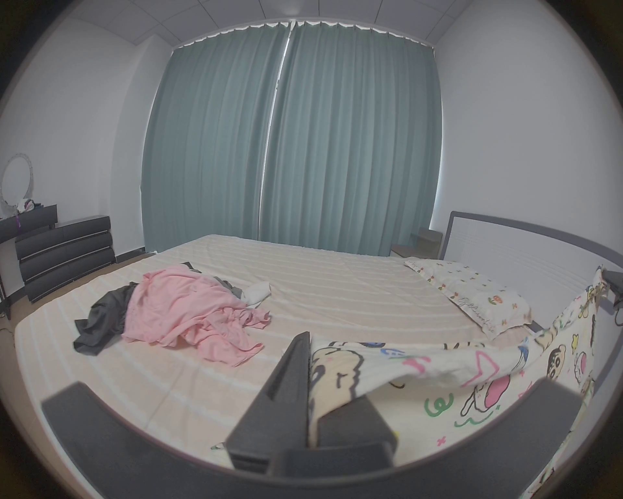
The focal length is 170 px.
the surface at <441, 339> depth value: 39 cm.
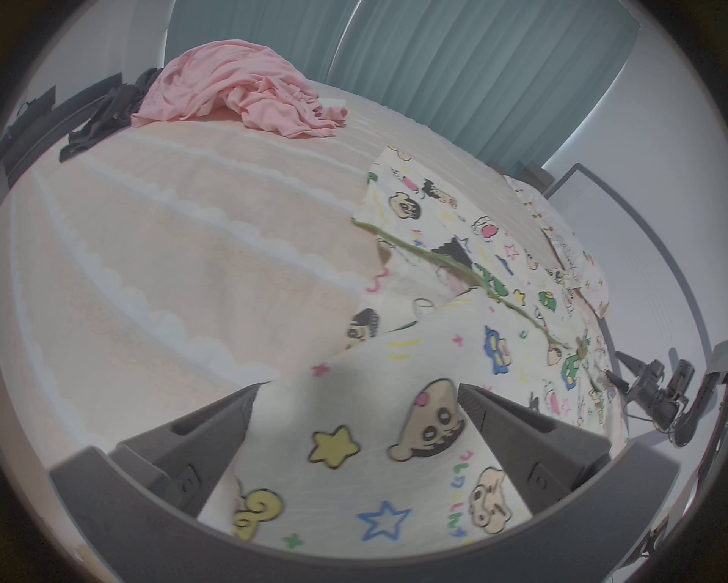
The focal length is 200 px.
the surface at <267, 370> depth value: 8 cm.
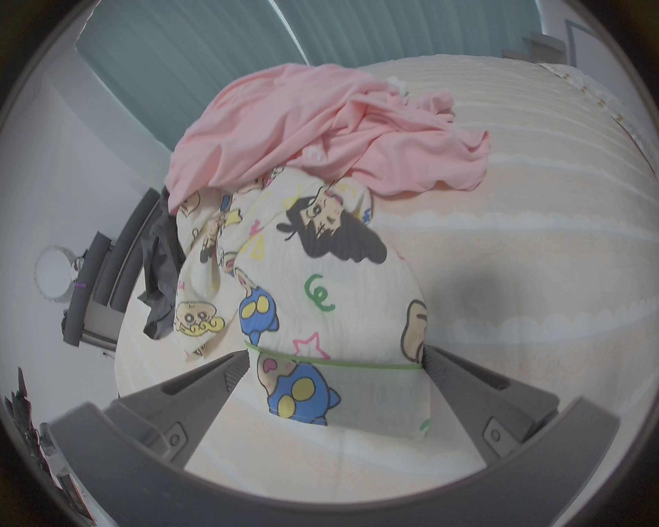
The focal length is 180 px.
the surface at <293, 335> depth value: 10 cm.
